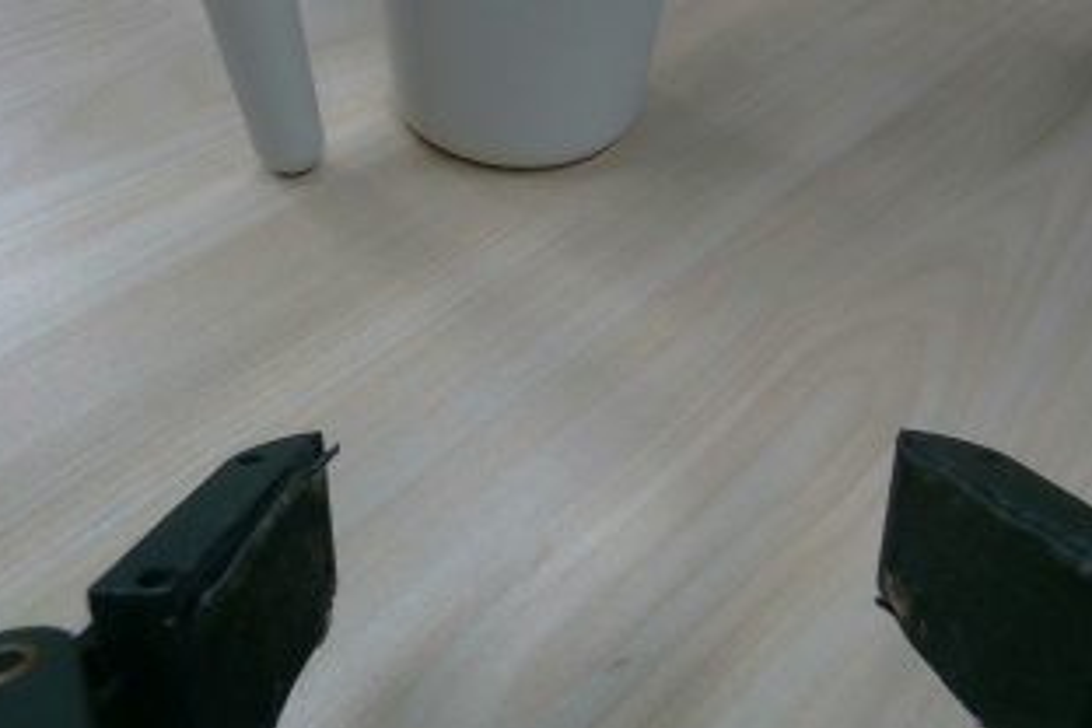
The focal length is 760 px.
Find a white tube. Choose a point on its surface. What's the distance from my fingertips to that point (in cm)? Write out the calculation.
Where the fingertips would meet: at (614, 470), depth ≈ 11.4 cm
White tube: at (278, 106), depth ≈ 17.6 cm
Forward = object depth - fingertip depth = 17.6 - 11.4 = 6.2 cm
Right of the fingertips ≈ -7.3 cm
Down from the fingertips ≈ -8.0 cm
Straight-line distance = √(forward² + right² + down²) = √(6.2² + (-7.3)² + (-8.0)²) = 12.5 cm
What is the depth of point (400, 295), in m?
0.173
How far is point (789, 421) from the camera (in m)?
0.161
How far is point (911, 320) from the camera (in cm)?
18.0
